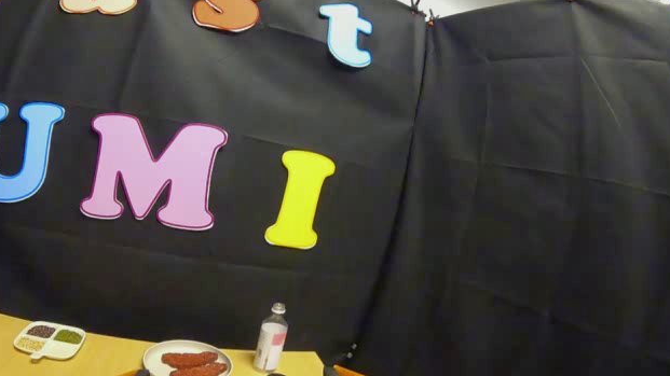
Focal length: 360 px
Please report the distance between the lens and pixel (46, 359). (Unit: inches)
17.3 in.
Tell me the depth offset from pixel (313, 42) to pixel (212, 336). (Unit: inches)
-6.2 in.
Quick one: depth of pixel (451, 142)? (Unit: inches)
41.4 in.
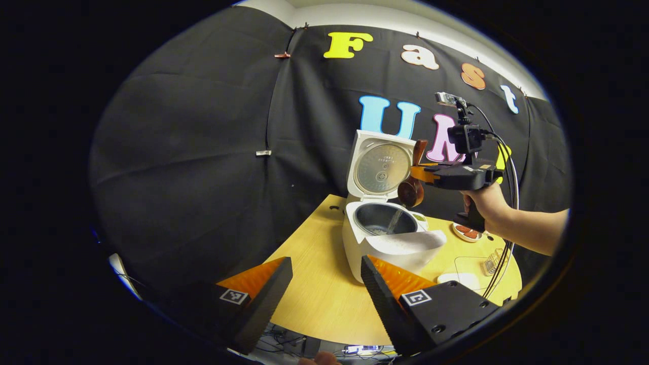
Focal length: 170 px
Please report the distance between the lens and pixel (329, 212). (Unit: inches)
30.0 in.
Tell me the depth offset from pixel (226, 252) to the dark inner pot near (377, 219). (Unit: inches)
-7.7 in.
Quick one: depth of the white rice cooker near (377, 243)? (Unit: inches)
12.1 in.
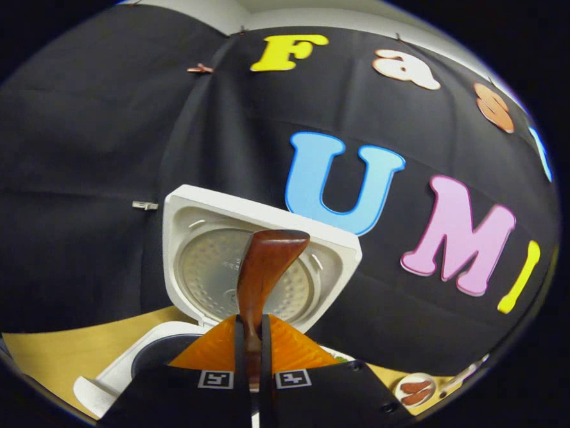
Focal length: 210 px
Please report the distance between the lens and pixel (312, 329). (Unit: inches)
22.4 in.
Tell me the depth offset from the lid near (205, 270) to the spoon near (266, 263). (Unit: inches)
-4.7 in.
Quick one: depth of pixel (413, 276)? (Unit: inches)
18.7 in.
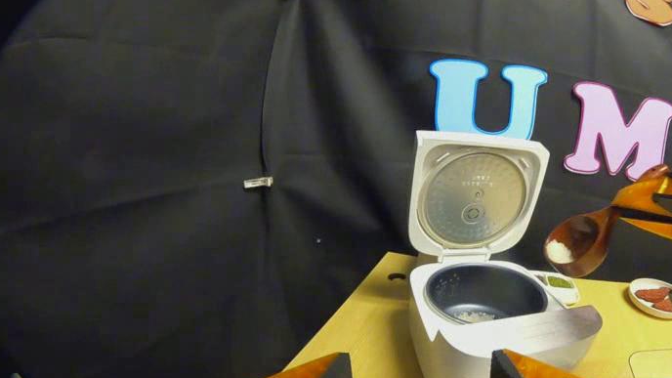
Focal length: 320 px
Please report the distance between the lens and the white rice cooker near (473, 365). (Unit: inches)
10.3 in.
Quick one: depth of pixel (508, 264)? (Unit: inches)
19.6 in.
